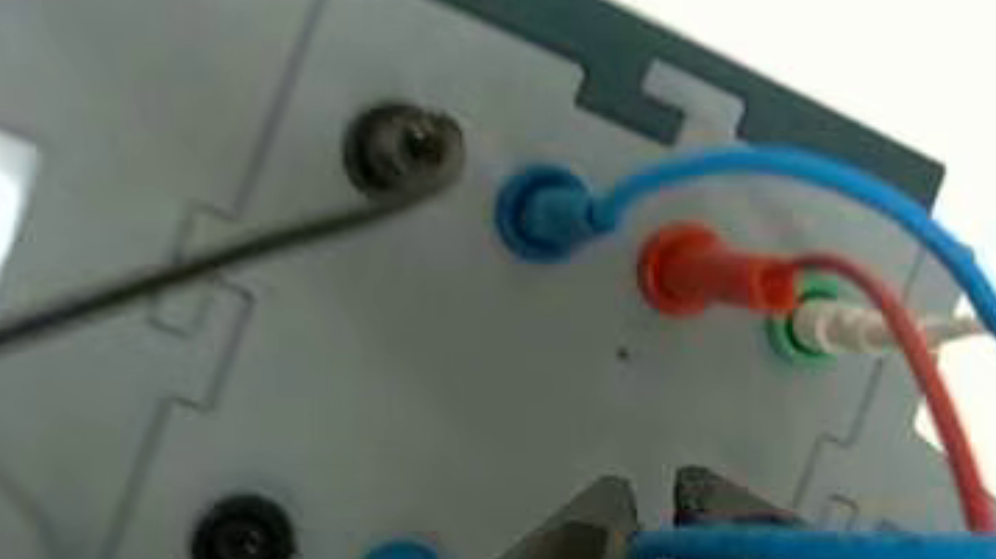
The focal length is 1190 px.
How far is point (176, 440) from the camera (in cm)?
15.8
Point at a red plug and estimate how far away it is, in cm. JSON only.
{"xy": [694, 273], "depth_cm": 17.0}
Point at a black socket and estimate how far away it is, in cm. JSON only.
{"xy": [243, 543], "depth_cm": 16.1}
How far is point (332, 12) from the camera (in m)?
0.159
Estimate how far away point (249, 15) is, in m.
0.155
